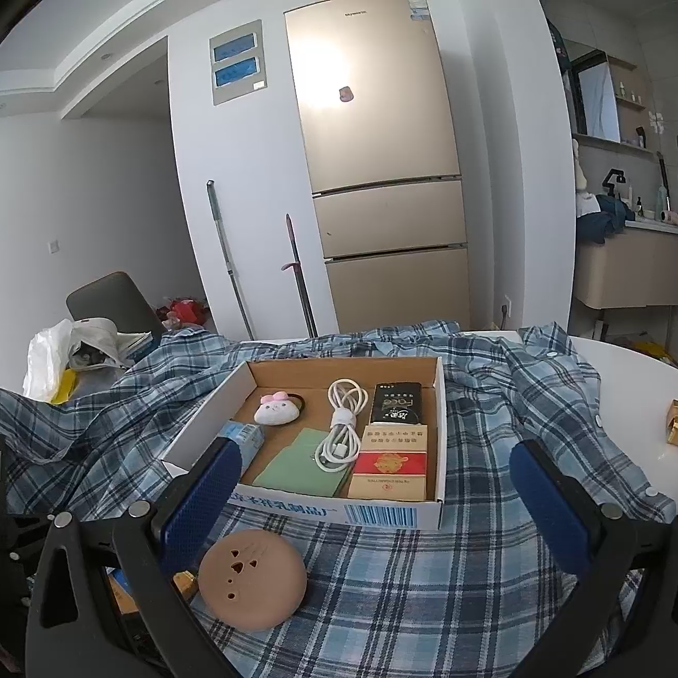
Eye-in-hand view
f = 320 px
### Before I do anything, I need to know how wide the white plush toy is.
1.8 inches

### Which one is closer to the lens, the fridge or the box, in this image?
the box

